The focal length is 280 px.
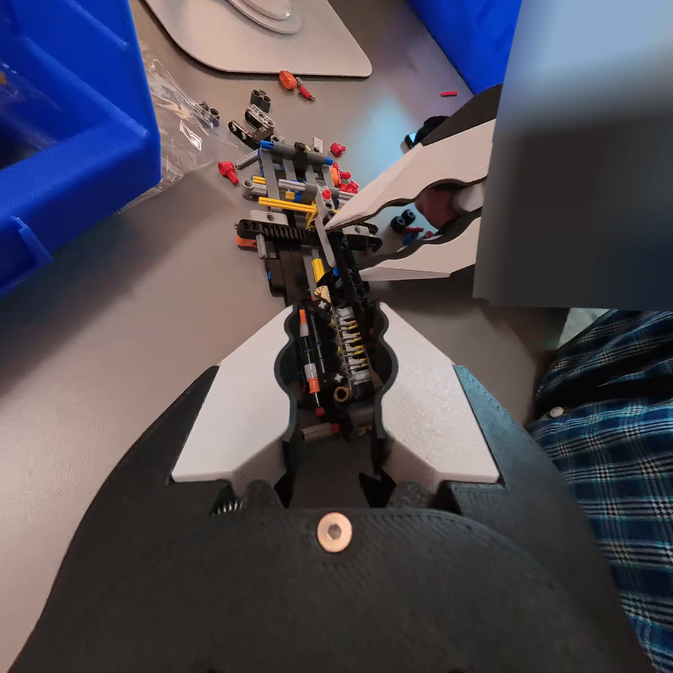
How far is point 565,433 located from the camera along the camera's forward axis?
0.697 feet

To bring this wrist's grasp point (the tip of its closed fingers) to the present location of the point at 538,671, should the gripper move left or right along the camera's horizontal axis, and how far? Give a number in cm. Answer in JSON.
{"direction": "right", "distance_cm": 2.6}

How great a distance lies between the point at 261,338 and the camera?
106mm

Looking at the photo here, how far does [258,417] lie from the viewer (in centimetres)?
7.5

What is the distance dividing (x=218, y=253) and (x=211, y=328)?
0.049 meters

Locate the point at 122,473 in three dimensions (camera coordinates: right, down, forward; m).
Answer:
(-0.047, 0.030, 0.062)

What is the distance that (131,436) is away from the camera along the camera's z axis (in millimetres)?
125

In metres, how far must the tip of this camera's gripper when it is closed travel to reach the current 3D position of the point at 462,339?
0.150

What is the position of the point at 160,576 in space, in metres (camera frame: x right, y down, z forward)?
(-0.028, 0.038, 0.044)

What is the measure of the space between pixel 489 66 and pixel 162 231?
553 mm

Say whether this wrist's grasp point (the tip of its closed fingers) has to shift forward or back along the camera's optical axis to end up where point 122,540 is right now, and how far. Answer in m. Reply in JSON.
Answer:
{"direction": "back", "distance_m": 0.100}

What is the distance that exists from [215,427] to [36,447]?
0.315 feet

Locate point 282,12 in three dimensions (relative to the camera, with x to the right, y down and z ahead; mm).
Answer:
(-51, -305, 266)

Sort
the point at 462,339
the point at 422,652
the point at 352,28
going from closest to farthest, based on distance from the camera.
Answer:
1. the point at 422,652
2. the point at 462,339
3. the point at 352,28

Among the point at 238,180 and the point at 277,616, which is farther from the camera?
the point at 238,180

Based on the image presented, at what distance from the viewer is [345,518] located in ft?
0.168

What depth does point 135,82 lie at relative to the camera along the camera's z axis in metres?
0.105

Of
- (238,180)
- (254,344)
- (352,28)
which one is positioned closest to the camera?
(254,344)

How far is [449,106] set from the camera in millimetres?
402

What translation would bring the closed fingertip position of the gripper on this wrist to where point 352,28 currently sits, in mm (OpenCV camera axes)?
(20, -359, 192)

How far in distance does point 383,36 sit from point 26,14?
1.432ft

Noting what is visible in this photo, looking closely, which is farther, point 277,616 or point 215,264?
point 215,264

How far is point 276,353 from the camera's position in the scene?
0.099 m

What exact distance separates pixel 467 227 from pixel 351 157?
0.156 meters

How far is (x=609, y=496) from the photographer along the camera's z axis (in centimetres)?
16.8

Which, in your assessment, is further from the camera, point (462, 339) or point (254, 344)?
point (462, 339)

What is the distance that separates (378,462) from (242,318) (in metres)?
0.119
